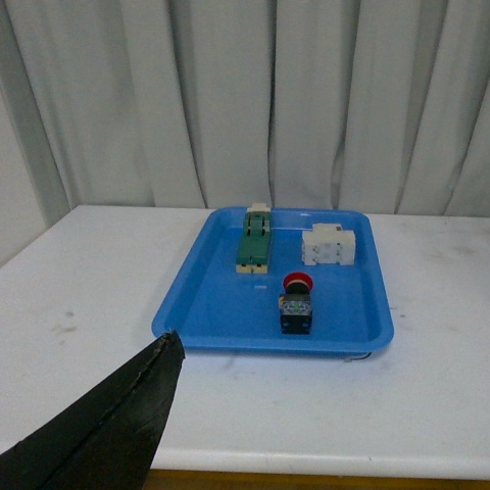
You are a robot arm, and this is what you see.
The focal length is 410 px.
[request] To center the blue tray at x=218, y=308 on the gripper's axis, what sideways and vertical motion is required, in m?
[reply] 0.116 m left, 0.252 m down.
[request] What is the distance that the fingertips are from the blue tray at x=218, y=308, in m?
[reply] 0.433 m.
